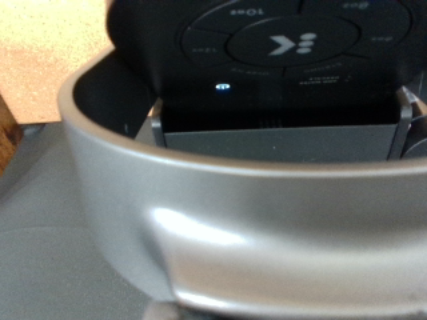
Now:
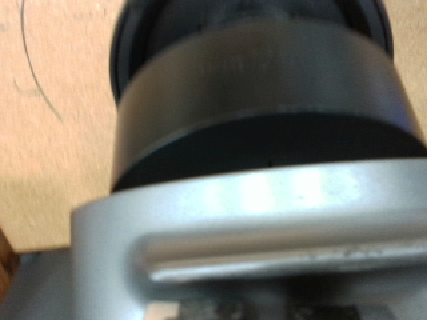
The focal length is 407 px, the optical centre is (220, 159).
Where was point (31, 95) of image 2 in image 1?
out of view
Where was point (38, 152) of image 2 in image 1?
[38, 12]
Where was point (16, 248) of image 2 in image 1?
[19, 120]
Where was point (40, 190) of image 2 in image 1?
[42, 56]
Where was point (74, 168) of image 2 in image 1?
[76, 33]
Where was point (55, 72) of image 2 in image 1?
out of view
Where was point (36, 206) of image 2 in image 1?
[38, 74]
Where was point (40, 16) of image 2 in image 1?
out of view
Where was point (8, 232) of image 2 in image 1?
[11, 102]
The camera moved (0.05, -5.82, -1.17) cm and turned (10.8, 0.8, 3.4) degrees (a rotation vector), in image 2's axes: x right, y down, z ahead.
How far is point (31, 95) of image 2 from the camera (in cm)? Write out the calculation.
Same point in image 1: out of view, so can't triangulate
Estimated depth ~ 47.1 cm
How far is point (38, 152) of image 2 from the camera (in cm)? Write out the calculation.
Same point in image 1: (38, 12)
Lens distortion: small
Corrected for the turn = (38, 12) rotated by (-10.8, -0.8, -3.4) degrees = (34, 104)
Parallax in y = 104 - 152 = -48 px
Pixels from centre = 104 - 159 = -55 px
Depth = (focal length * move down - pixels from centre * move ahead) / parallax = (407 * (-5.82) - (-55) * (-1.17)) / (-48) = (-2368.74 - 64.35) / (-48) = -2433.09 / (-48) = 50.7 cm
